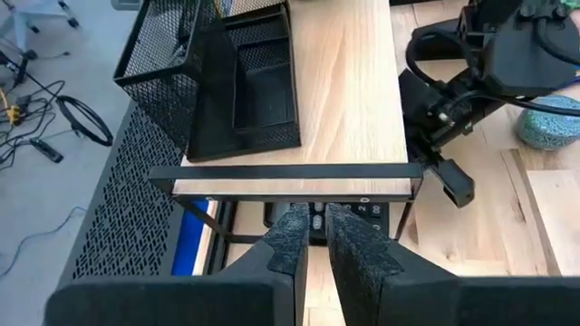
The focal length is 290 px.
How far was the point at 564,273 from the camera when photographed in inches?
11.48

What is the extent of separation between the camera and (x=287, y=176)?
22.3cm

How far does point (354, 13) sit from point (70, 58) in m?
2.47

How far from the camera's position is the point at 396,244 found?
0.239ft

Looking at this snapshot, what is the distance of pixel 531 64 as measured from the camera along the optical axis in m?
0.22

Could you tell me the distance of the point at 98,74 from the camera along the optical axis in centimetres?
189.8

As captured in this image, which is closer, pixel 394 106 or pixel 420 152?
pixel 394 106

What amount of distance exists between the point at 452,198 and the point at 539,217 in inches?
4.66

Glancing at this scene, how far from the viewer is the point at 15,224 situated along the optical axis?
1383 millimetres

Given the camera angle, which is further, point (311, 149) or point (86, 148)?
point (86, 148)

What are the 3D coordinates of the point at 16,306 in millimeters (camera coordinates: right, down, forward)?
(-1107, 564, 1170)

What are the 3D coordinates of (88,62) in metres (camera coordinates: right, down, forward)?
(-1.401, -0.710, 1.993)

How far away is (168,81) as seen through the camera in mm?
199

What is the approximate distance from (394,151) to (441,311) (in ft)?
0.68

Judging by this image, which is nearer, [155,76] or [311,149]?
[155,76]

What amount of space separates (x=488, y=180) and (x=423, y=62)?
0.22 m

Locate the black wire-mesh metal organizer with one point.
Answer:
(222, 77)

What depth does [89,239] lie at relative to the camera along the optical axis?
59.8 cm
